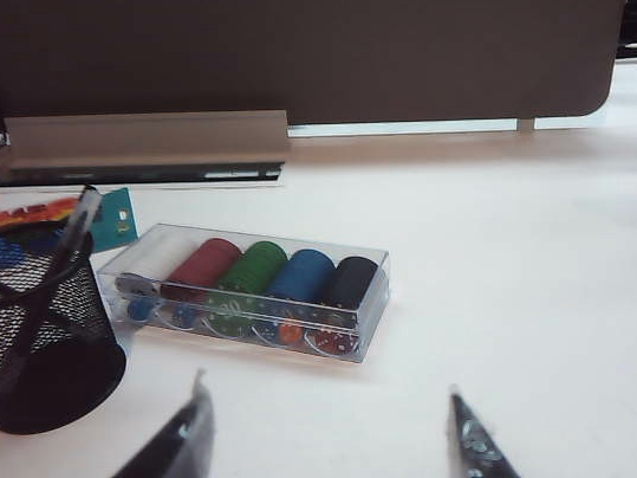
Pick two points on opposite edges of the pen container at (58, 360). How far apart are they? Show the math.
Real size ~ 12.4 cm
Edges: (58, 223), (58, 426)
Size in pixels = 426 - 223 = 203 px
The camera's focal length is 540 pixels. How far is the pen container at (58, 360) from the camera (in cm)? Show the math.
Distance from the camera = focal length * real size / size in pixels = 540 * 12.4 / 203 = 33.0 cm
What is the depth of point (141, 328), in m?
0.41
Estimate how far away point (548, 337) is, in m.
0.38
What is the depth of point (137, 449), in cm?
31.0
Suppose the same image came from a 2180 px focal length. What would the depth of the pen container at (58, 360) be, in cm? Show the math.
Distance from the camera = focal length * real size / size in pixels = 2180 * 12.4 / 203 = 133.2 cm
